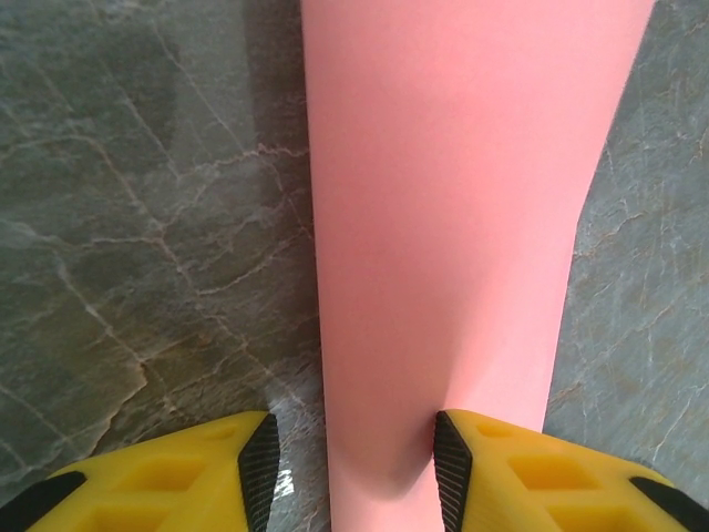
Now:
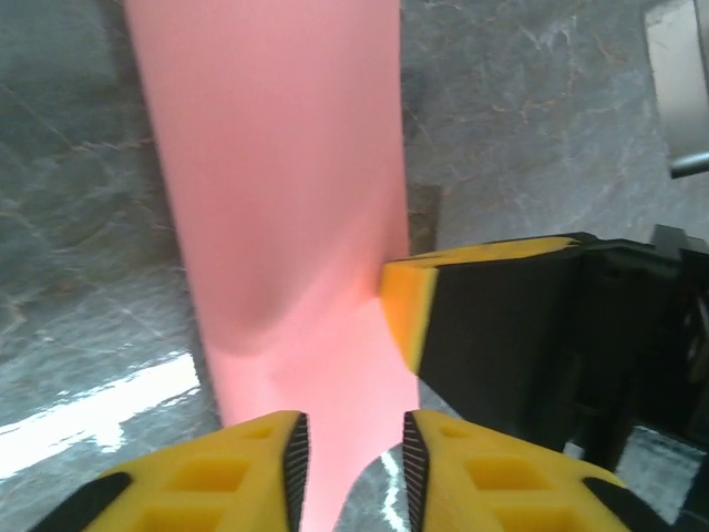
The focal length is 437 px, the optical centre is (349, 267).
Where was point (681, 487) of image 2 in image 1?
out of view
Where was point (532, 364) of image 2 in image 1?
out of view
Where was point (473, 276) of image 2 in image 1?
moved
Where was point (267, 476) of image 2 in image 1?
on the gripper
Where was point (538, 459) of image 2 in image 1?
on the gripper
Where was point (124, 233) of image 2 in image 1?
[283, 270]
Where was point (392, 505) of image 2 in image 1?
out of view
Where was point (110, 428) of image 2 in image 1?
hidden
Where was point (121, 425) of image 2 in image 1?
hidden
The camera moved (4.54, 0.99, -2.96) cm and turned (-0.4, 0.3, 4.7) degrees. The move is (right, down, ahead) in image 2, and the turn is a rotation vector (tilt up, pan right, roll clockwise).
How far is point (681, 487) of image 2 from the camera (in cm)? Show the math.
Same point in image 1: out of view, so can't triangulate
Estimated depth: about 7.8 cm
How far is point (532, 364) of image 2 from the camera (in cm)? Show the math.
Same point in image 1: out of view, so can't triangulate
Estimated depth: about 11.3 cm
